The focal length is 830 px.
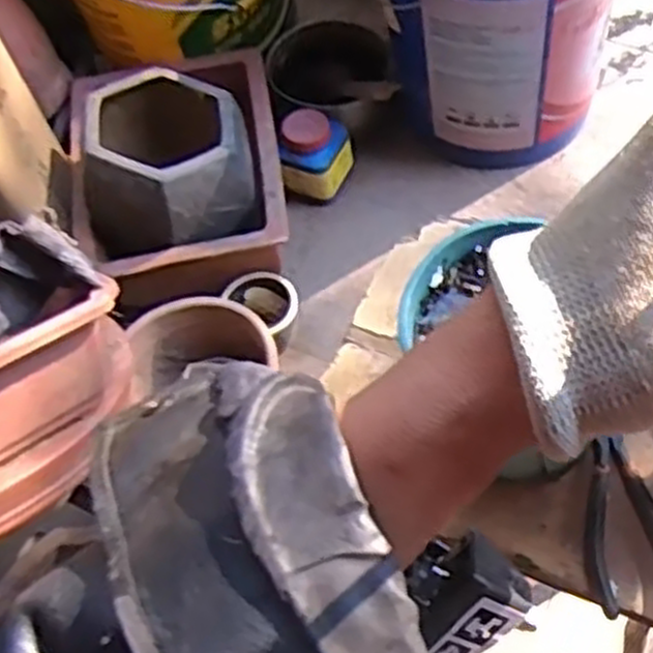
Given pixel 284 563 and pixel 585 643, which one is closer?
pixel 284 563

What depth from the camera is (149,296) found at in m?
0.894

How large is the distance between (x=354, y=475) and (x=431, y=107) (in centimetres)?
87.7

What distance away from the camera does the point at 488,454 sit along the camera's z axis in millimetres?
223

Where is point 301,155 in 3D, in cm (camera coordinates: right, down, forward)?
(-2.3, -20.3, 102.8)

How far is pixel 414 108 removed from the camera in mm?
1042

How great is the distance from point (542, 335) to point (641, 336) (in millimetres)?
24

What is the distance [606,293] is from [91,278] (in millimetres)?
495

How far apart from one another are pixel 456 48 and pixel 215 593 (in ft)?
2.732

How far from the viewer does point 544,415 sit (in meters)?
0.202

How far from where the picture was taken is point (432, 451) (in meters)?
0.221

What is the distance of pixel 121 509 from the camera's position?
0.263m

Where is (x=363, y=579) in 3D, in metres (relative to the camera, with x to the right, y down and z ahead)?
(0.011, 0.066, 0.214)

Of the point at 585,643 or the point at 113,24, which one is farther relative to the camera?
the point at 113,24

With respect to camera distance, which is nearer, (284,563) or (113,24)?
(284,563)

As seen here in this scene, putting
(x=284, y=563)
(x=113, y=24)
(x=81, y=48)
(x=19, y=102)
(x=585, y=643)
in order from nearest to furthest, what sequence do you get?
(x=284, y=563) < (x=585, y=643) < (x=19, y=102) < (x=113, y=24) < (x=81, y=48)

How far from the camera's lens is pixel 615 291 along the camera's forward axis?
19.3cm

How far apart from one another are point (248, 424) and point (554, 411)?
90mm

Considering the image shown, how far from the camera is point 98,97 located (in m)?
0.906

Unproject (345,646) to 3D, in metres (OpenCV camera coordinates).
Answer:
(0.006, 0.083, 0.210)

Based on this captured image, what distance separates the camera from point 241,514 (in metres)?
0.225

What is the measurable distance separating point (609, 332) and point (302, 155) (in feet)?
2.834

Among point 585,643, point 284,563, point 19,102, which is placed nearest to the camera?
point 284,563
